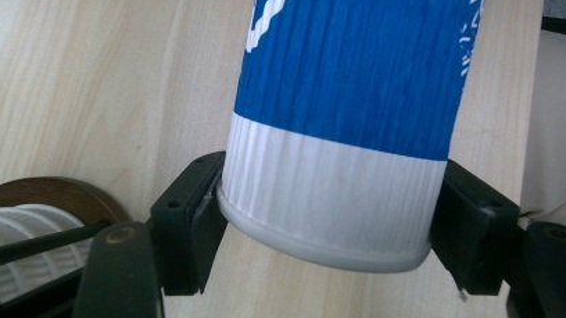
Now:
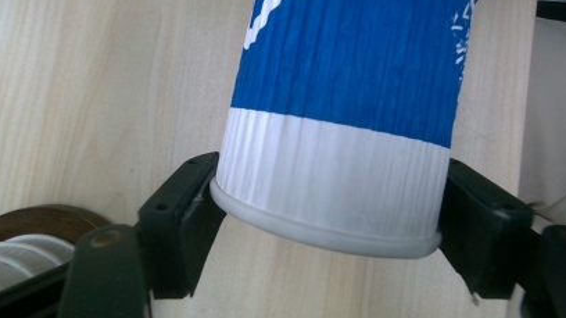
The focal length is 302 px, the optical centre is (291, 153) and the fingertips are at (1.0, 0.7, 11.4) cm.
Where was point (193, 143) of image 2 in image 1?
[202, 123]
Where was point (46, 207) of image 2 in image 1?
[50, 178]
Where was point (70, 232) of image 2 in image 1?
[72, 204]
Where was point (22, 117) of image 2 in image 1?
[32, 88]
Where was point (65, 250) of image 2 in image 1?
[67, 221]
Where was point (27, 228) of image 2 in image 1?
[29, 197]
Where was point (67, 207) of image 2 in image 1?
[71, 180]
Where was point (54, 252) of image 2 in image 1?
[56, 221]
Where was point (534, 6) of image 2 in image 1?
[541, 9]
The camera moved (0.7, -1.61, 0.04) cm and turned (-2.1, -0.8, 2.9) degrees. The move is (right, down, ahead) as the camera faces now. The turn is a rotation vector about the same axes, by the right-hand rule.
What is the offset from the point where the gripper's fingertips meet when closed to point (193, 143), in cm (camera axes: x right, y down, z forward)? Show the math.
Same point in image 1: (202, 123)
Lens distortion: small
Corrected for the turn = (202, 123) rotated by (2.1, 0.8, -2.9) degrees = (205, 116)
Disparity in y = 116 - 143 = -27 px
Pixels from centre = 116 - 153 = -37 px
Depth = (focal length * move down - pixels from centre * move ahead) / disparity = (302 * (-1.61) - (-37) * 0.04) / (-27) = (-486.22 - (-1.48)) / (-27) = -484.74 / (-27) = 18.0 cm
Right of the camera = (x - centre x) * depth / focal length = (193 - 291) * 18.0 / 302 = -5.8 cm
Down from the camera = (y - centre y) * depth / focal length = (143 - 153) * 18.0 / 302 = -0.6 cm
From the fingertips = (right, down, depth) - fingertips = (-5.8, -0.6, 18.0) - (1.0, 0.7, 11.4) = (-6.8, -1.3, 6.6) cm
Between the fingers? no
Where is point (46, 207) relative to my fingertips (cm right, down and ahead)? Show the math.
Same point in image 1: (50, 178)
Lens distortion: small
Corrected for the turn = (50, 178) rotated by (2.1, 0.8, -2.9) degrees = (59, 179)
Disparity in y = 179 - 207 = -28 px
Pixels from centre = 179 - 153 = 26 px
Depth = (focal length * move down - pixels from centre * move ahead) / disparity = (302 * (-1.61) - 26 * 0.04) / (-28) = (-486.22 - 1.04) / (-28) = -487.26 / (-28) = 17.4 cm
Right of the camera: about -14.3 cm
Down from the camera: about 3.2 cm
From the fingertips = (right, down, depth) - fingertips = (-14.3, 3.2, 17.4) - (1.0, 0.7, 11.4) = (-15.3, 2.5, 6.0) cm
Between the fingers? no
